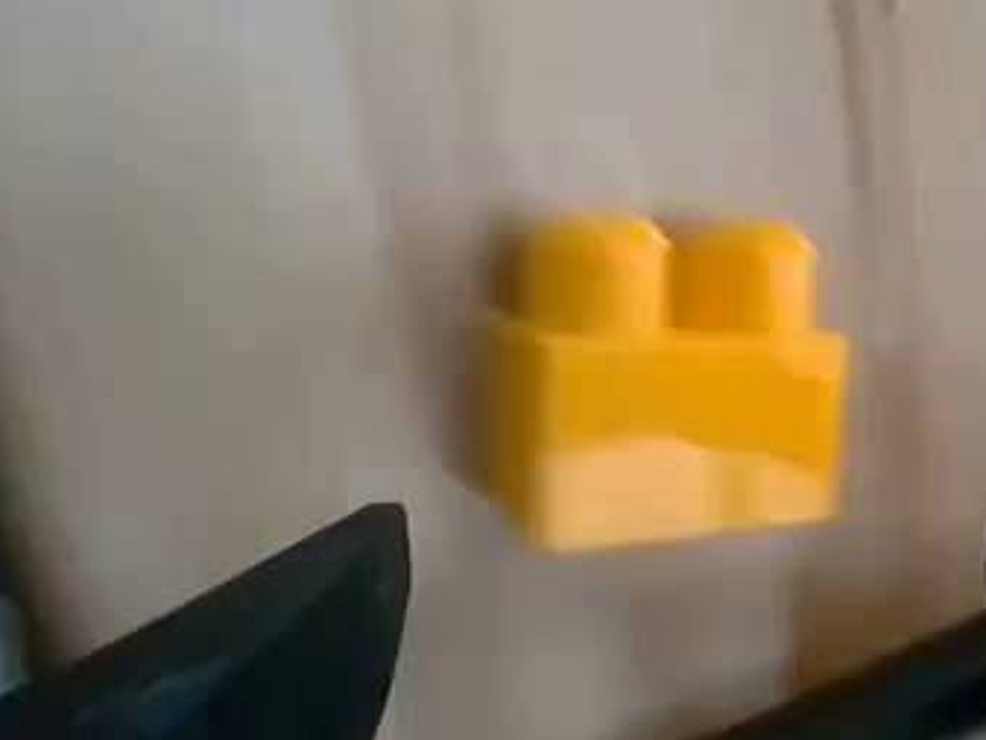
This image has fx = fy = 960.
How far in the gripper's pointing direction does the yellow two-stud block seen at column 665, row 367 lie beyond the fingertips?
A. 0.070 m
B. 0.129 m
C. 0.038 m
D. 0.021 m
A
